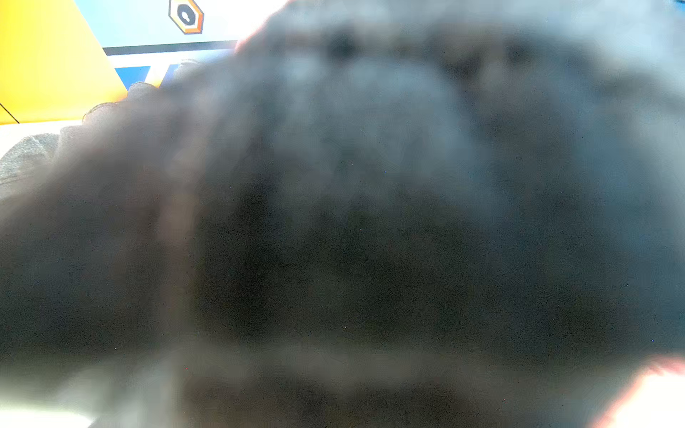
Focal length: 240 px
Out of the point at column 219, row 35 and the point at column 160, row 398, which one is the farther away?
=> the point at column 219, row 35
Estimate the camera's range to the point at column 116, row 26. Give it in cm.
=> approx. 33.4 centimetres
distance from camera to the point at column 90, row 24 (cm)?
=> approx. 33.0 centimetres
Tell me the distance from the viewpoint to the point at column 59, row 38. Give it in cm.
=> approx. 33.8 centimetres
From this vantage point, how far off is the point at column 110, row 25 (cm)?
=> approx. 33.4 centimetres
